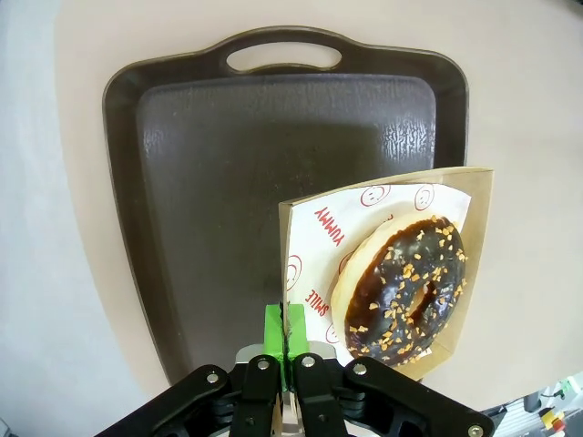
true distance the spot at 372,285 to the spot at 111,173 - 21.3 centimetres
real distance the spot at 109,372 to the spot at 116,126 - 34.0 centimetres
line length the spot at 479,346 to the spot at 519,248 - 13.9 centimetres
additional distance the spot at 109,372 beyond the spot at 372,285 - 23.6 centimetres
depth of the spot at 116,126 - 22.9 centimetres
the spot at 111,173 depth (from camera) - 23.4 centimetres
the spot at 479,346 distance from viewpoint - 34.9 centimetres
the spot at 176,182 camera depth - 26.5 centimetres
